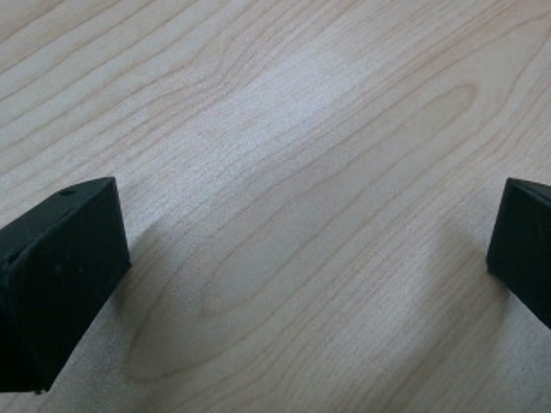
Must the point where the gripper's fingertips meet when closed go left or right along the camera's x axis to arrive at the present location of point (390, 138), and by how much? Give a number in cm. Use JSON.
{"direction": "right", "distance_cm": 2.6}

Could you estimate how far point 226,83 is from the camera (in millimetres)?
116

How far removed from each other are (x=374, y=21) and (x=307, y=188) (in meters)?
0.07

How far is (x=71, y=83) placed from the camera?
0.12m

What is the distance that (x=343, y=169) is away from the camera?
105 millimetres

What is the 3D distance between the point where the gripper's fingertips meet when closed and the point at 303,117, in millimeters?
22

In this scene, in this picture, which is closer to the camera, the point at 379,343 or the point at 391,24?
the point at 379,343

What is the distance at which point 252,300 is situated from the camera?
0.09 metres

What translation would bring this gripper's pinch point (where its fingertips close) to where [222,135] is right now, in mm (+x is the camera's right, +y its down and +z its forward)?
(-22, -16, 2)

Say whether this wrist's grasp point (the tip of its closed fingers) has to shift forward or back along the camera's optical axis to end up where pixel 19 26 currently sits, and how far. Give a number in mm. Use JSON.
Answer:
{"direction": "forward", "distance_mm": 18}

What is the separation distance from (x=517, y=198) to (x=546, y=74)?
0.229ft

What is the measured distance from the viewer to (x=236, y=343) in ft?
0.29

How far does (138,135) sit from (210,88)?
0.03 meters

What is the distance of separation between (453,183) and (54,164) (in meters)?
0.11

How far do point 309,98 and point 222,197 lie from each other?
4.1cm

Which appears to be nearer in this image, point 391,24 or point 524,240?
point 524,240

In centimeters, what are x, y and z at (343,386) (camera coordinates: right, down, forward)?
(1.6, 4.1, 8.5)

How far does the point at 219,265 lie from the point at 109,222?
30mm

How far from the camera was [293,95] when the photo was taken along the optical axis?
114 mm

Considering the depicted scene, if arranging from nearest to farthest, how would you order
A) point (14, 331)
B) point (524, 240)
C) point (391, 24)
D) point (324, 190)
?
1. point (14, 331)
2. point (524, 240)
3. point (324, 190)
4. point (391, 24)

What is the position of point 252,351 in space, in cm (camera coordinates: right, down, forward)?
(-0.5, 3.4, 8.8)

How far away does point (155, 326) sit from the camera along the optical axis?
0.295ft

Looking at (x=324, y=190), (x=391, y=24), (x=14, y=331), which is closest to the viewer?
(x=14, y=331)

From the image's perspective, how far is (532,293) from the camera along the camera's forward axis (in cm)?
7.3

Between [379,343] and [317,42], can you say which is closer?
[379,343]

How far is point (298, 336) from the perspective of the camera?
89mm

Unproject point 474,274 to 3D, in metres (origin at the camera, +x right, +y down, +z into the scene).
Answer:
(0.051, 0.017, 0.094)
